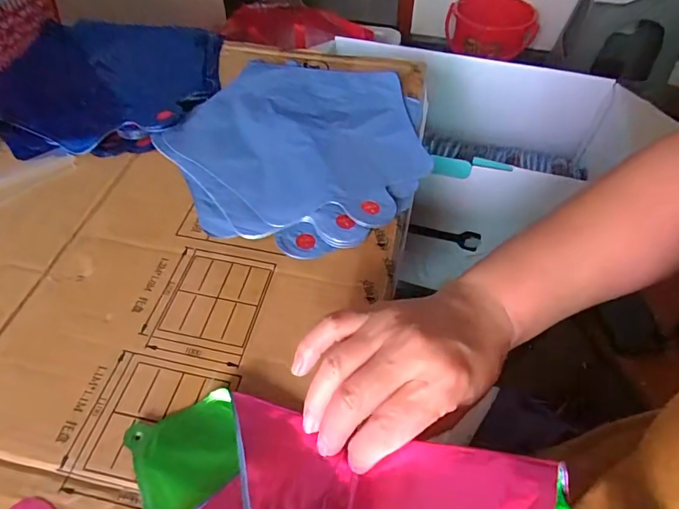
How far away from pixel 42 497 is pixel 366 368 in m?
0.19

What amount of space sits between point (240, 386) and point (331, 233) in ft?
0.43

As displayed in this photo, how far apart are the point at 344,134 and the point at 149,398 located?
0.923ft

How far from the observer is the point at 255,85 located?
481mm

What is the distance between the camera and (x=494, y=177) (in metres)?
0.55

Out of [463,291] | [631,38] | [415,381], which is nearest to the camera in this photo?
[415,381]

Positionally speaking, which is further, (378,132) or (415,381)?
(378,132)

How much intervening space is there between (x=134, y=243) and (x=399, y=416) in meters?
0.25

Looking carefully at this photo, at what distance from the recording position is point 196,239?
1.143 feet

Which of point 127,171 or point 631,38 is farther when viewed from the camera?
point 631,38

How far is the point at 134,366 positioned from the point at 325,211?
175 mm

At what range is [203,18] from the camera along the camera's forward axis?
1.29 metres

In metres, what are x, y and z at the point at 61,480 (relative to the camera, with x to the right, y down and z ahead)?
(-0.153, 0.125, 0.244)

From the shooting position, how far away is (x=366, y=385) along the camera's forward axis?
0.724ft

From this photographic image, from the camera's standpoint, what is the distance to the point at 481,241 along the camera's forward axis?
0.61 metres

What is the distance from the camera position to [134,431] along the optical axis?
0.841 feet

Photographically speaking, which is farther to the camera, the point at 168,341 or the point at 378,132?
the point at 378,132

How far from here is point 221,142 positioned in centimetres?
41.2

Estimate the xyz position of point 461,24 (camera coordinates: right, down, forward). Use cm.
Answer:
(52.3, -98.7, 189.9)

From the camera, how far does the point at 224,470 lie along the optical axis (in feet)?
0.81

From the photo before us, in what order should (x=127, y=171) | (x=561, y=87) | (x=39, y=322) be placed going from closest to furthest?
(x=39, y=322)
(x=127, y=171)
(x=561, y=87)

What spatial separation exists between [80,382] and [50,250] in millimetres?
120

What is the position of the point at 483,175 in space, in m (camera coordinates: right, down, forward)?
(0.179, -0.099, 0.551)
